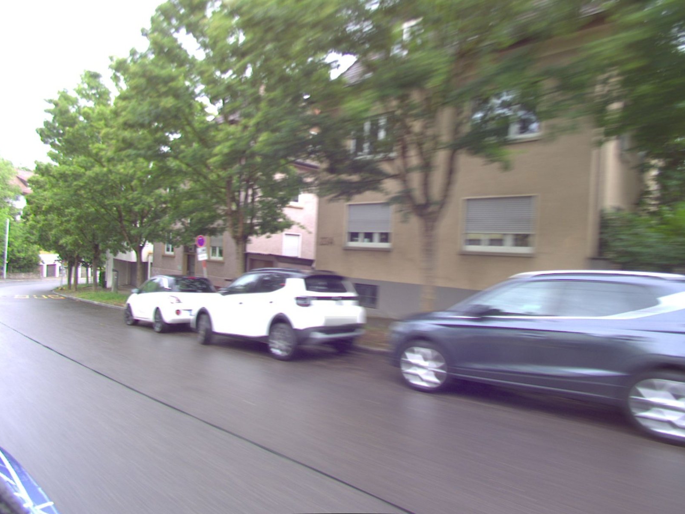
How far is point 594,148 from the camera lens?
10.0 metres

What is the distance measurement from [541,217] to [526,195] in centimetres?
69

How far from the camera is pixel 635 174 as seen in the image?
14.0 metres

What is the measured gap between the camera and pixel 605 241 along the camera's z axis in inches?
412

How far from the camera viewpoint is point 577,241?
1017cm

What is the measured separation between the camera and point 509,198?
37.2 ft

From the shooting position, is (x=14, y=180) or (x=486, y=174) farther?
(x=14, y=180)

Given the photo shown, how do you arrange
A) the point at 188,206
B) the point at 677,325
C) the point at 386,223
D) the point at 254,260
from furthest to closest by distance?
the point at 254,260
the point at 188,206
the point at 386,223
the point at 677,325

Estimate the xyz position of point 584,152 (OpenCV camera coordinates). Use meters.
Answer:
(5.76, -2.41, 10.10)

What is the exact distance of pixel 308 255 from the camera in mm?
23881

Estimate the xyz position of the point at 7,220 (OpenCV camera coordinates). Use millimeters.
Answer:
(-48676, -5173, 62685)

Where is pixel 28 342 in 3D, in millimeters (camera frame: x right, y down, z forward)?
(-6294, 1659, 8655)

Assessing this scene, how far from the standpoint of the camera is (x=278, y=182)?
1229 centimetres

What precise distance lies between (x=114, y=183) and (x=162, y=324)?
1222cm

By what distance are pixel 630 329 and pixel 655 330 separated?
191mm

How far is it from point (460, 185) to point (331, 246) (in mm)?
5301

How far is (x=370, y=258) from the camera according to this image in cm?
1441

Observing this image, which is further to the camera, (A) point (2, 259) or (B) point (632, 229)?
(A) point (2, 259)

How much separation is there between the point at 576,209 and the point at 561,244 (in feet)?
2.90

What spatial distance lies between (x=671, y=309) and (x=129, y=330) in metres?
11.5

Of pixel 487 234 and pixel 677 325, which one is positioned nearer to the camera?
pixel 677 325

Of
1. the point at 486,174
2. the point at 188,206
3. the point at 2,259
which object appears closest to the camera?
the point at 486,174

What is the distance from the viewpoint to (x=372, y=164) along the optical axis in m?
9.47
